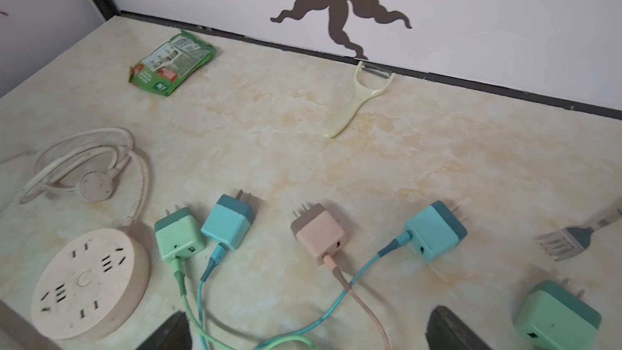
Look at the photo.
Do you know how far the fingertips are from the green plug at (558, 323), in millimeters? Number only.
246
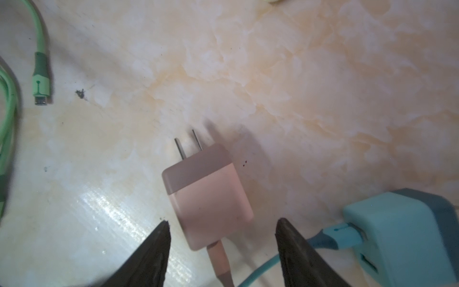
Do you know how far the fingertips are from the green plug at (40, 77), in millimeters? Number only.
169
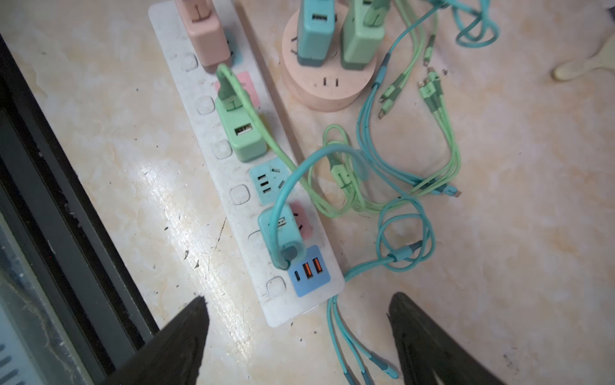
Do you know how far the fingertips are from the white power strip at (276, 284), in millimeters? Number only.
106
